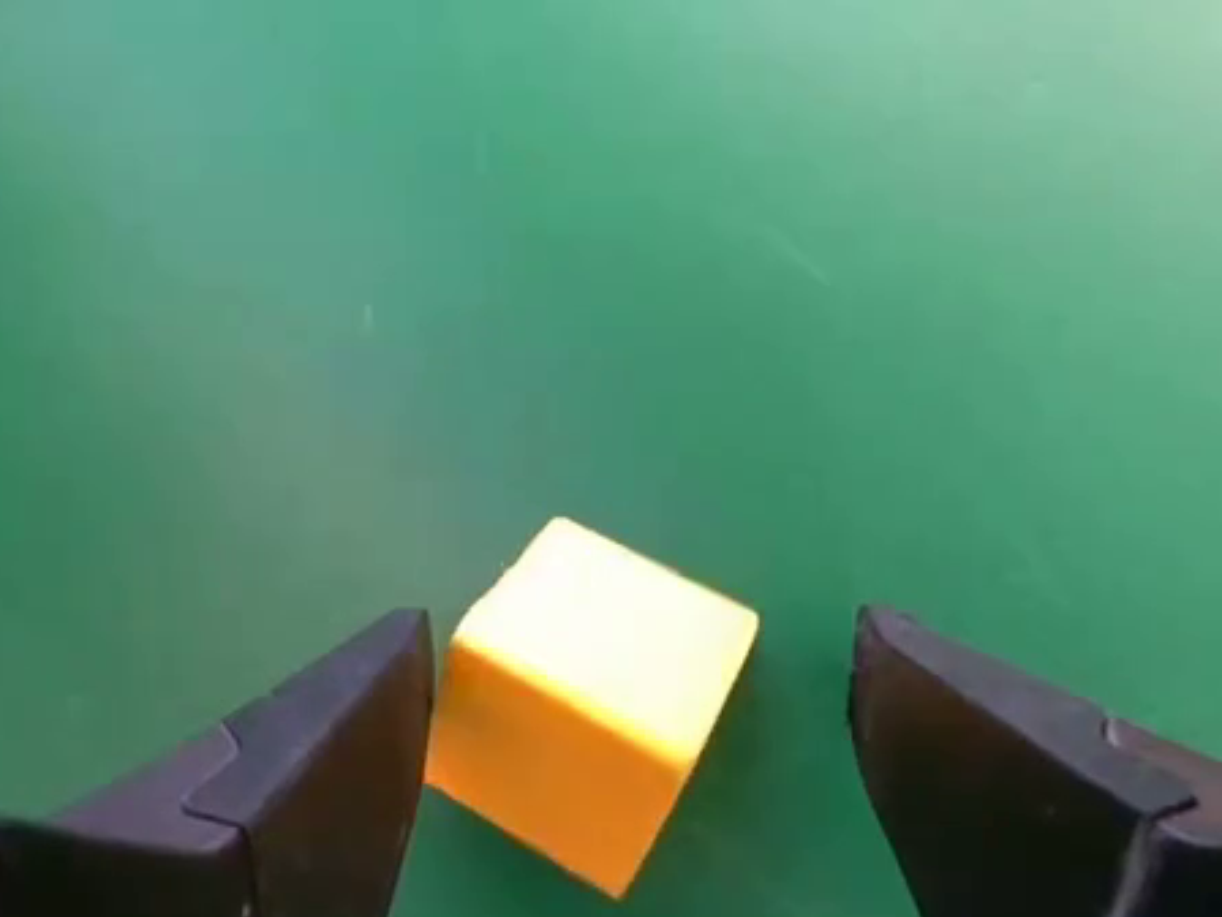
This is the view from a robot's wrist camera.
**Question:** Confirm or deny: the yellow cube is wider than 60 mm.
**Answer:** no

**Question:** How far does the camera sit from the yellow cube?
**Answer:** 94 mm

